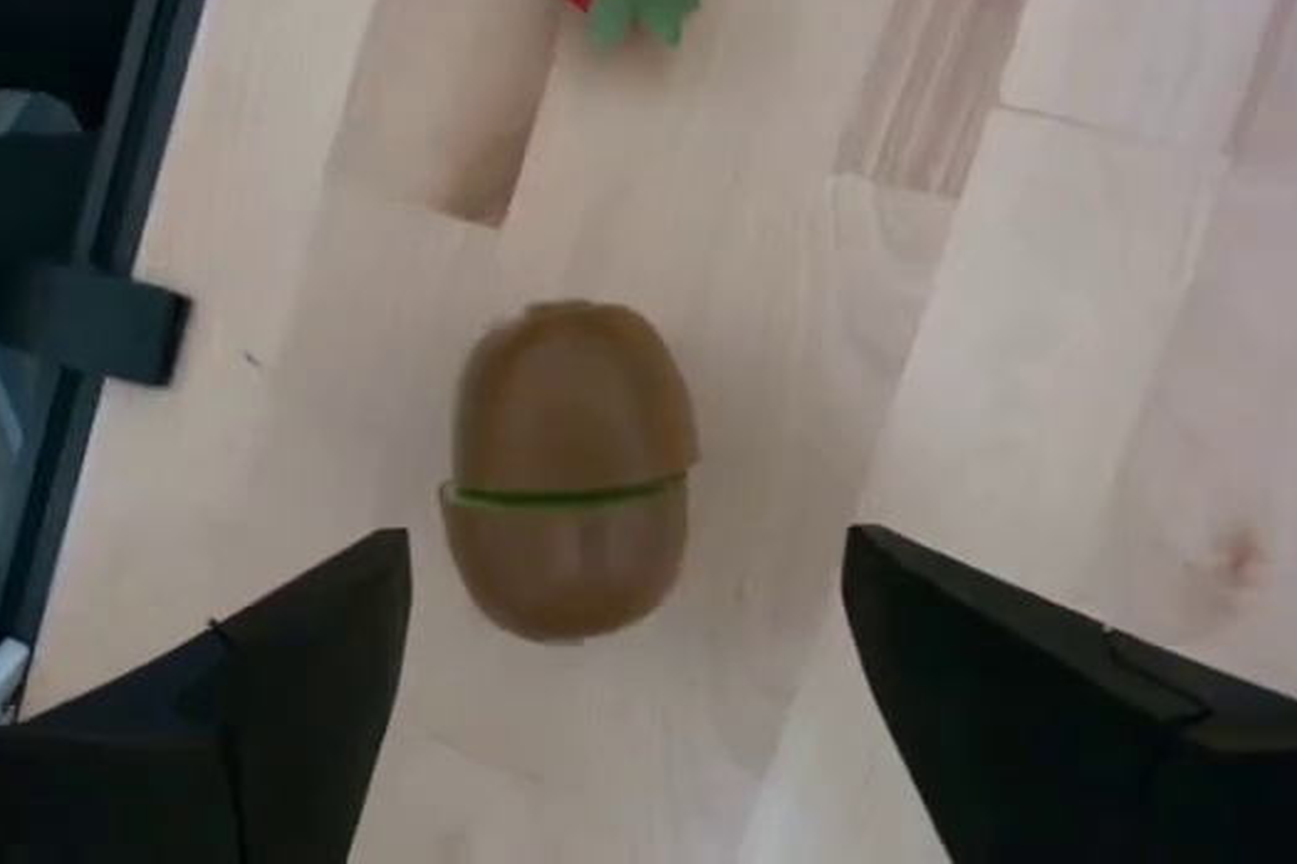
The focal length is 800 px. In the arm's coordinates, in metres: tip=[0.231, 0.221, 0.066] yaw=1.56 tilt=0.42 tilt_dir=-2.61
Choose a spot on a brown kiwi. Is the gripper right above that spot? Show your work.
Brown kiwi: pixel (575, 446)
Going straight down, the gripper lands at: (649, 528)
Error right in the image ≈ -0.013 m
Error up in the image ≈ 0.015 m
Image right, in the arm's axes = (cos(yaw), sin(yaw)) = (cos(1.56), sin(1.56)) = (0.011, 1.000)
Image up, in the arm's axes = (-sin(yaw), cos(yaw)) = (-1.000, 0.011)
Move = error right × image right + error up × image up = -0.013 × (0.011, 1.000) + 0.015 × (-1.000, 0.011) = (-0.015, -0.013) m
Target = tip + move = (0.231, 0.221) + (-0.015, -0.013) = (0.216, 0.208) m
Length of the move = √((-0.015)² + (-0.013)²) = 0.01985 m
Lined up (within 0.02 m)? 0.01985 < 0.02, so yes
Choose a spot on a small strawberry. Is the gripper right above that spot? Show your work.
Small strawberry: pixel (612, 8)
Going straight down, the gripper lands at: (649, 528)
Error right in the image ≈ -0.009 m
Error up in the image ≈ 0.101 m
Image right, in the arm's axes = (cos(yaw), sin(yaw)) = (cos(1.56), sin(1.56)) = (0.011, 1.000)
Image up, in the arm's axes = (-sin(yaw), cos(yaw)) = (-1.000, 0.011)
Move = error right × image right + error up × image up = -0.009 × (0.011, 1.000) + 0.101 × (-1.000, 0.011) = (-0.101, -0.008) m
Target = tip + move = (0.231, 0.221) + (-0.101, -0.008) = (0.130, 0.213) m
Length of the move = √((-0.101)² + (-0.008)²) = 0.101 m
Lined up (within 0.02 m)? 0.101 ≥ 0.02, so no
